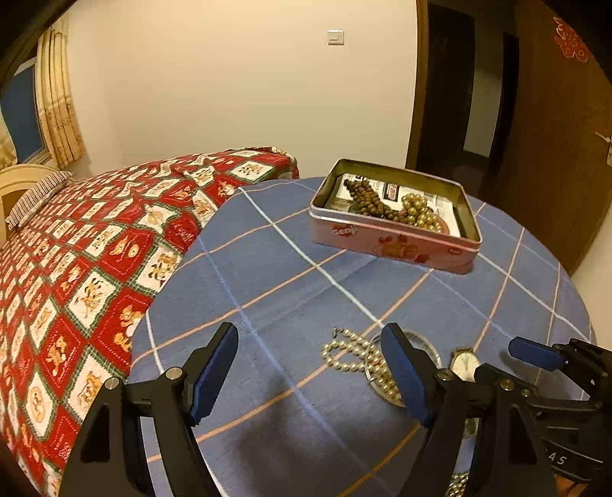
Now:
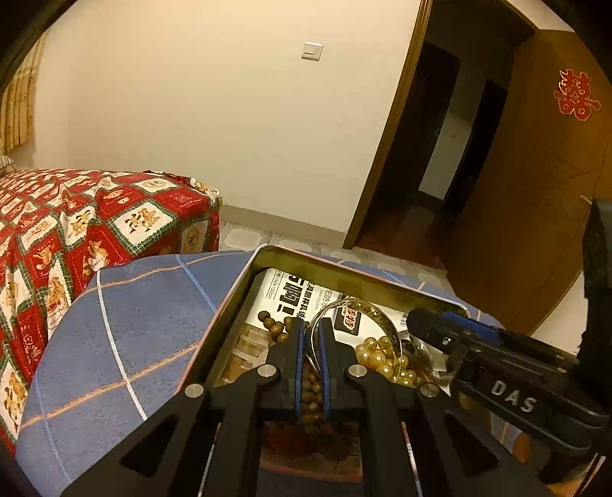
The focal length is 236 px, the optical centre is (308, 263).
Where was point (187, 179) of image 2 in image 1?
[269, 148]
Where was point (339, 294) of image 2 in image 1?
[385, 183]
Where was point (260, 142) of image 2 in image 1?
[310, 120]
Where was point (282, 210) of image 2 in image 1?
hidden
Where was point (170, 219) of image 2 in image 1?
[271, 167]
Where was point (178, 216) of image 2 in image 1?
[274, 166]
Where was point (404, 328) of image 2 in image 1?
[426, 200]
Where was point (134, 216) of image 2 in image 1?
[244, 168]
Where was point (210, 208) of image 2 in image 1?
[291, 164]
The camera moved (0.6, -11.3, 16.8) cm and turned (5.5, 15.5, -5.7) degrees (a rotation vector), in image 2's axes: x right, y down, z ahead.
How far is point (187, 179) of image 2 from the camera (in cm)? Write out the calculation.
In image 1: (269, 148)
Lens distortion: too large to triangulate
Depth by eye ~ 41.6 cm
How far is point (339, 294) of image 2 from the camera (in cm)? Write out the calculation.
In image 1: (385, 183)
Lens distortion: too large to triangulate
Depth by eye ~ 21.0 cm
